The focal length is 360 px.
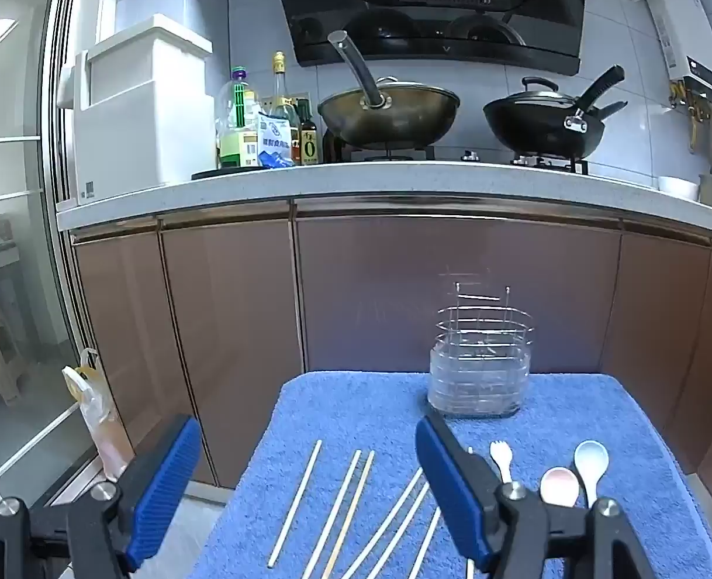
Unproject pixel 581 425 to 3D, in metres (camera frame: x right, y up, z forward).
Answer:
(0.335, -0.183, 0.417)

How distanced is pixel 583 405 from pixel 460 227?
1.117 ft

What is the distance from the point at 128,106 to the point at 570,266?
0.830 m

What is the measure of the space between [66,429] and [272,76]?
128.5 cm

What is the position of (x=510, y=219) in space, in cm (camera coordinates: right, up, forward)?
(23.8, 11.0, 51.1)

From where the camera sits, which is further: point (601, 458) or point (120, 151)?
point (120, 151)

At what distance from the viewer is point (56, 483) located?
27.19 inches

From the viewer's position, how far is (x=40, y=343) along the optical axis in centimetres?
71.5

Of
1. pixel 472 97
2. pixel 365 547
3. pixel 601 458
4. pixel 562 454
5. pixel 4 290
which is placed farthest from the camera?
pixel 472 97

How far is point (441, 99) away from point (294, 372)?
2.026 feet

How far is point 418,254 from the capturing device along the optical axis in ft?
1.783

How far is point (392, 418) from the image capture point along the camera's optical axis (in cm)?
47.6

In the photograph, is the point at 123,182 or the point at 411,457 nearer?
the point at 411,457

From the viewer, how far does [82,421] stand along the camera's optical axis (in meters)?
0.823

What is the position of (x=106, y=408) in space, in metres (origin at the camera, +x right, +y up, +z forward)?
(-0.640, -0.300, 0.724)

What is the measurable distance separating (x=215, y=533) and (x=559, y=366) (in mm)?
598

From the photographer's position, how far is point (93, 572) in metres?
0.037

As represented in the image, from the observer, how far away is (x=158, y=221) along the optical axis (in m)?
0.573

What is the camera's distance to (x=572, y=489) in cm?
29.4

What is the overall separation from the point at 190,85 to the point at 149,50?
133mm

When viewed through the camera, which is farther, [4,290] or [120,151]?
[4,290]

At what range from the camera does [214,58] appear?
872 mm

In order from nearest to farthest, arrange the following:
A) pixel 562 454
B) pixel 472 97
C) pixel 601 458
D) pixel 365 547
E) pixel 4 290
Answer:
pixel 365 547 → pixel 601 458 → pixel 562 454 → pixel 4 290 → pixel 472 97
